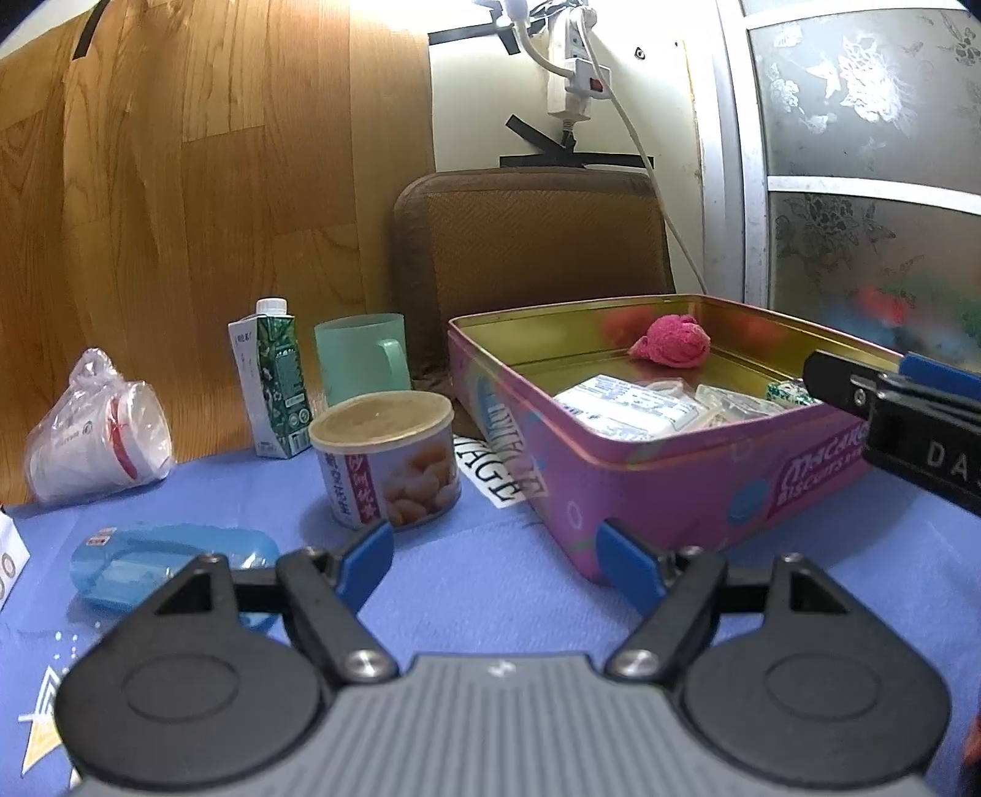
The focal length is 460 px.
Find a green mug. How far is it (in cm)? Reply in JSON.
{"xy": [362, 355], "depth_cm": 32.9}
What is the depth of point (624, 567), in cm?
11.0
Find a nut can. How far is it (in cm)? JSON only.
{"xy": [385, 457], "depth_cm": 21.5}
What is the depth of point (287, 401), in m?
0.334
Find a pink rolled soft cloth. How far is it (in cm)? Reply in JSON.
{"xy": [671, 343], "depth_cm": 41.6}
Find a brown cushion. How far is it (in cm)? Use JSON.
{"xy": [526, 240], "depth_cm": 44.5}
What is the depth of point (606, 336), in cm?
46.2
